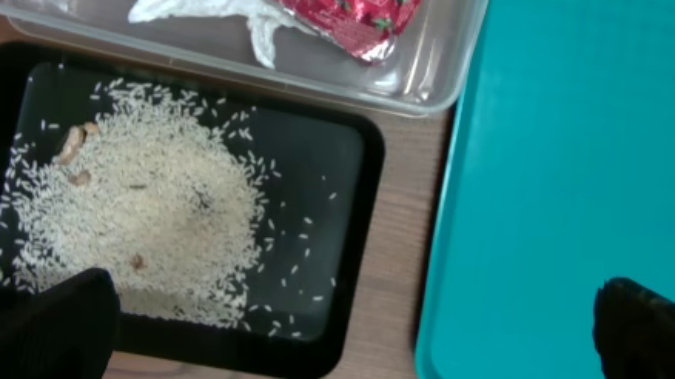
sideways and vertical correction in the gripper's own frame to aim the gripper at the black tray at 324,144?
2.6cm to the left, then 10.9cm down

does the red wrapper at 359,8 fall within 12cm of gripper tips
no

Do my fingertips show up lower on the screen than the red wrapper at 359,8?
yes

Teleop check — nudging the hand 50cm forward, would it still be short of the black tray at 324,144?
no

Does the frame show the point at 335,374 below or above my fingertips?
below

